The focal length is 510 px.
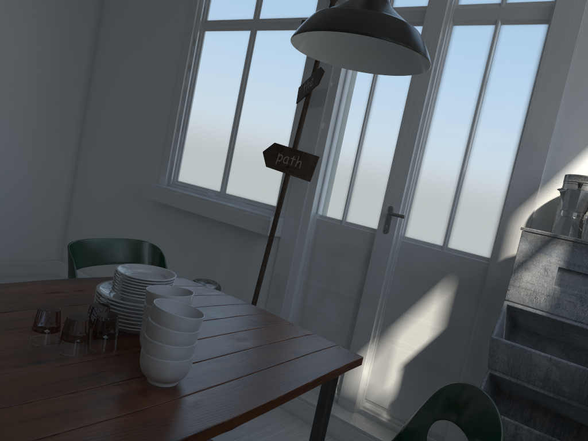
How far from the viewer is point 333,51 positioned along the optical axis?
260cm

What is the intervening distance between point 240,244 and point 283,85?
1248 mm

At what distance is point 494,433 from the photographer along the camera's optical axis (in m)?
1.39

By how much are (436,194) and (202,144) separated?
6.94ft

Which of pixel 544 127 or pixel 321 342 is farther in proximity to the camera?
pixel 544 127

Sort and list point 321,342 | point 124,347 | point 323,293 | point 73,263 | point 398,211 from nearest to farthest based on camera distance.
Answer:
point 124,347
point 321,342
point 73,263
point 398,211
point 323,293

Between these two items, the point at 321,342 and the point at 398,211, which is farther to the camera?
the point at 398,211

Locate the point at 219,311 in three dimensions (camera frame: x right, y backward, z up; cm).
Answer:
(-31, -212, -34)

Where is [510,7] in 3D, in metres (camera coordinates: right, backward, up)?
(1.21, -2.84, 1.24)

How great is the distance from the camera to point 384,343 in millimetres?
3214

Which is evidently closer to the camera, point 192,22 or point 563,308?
point 563,308

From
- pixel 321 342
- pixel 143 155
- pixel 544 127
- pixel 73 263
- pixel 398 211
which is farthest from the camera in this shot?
pixel 143 155

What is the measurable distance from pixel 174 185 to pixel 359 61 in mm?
2346

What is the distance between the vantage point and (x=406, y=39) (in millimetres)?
2070

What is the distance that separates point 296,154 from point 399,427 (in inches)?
72.8

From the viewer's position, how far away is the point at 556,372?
1.96 metres

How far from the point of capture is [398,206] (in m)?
3.13

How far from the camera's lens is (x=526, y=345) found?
2.27 meters

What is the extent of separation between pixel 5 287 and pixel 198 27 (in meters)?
3.17

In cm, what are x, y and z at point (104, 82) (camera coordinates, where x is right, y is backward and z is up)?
(-192, -514, 148)

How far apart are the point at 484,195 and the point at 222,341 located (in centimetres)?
184

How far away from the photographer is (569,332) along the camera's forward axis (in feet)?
6.78

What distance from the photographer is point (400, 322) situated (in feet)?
10.4
